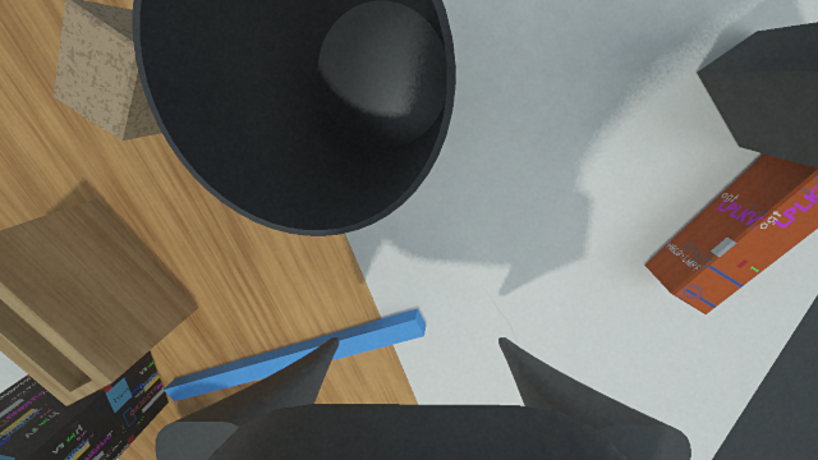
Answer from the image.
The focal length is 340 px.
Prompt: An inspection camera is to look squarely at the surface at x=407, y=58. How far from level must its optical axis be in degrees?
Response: About 90 deg.

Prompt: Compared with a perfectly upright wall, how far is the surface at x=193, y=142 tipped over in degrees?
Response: About 1 deg.

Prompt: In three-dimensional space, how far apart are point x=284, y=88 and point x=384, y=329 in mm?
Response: About 119 mm.

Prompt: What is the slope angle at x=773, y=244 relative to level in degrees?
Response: About 0 deg.

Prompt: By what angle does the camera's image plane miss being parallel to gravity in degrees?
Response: About 64 deg.

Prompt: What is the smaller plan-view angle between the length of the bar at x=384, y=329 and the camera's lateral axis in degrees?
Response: About 25 deg.

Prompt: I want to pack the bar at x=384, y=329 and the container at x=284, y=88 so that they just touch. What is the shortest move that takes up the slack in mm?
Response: About 83 mm.

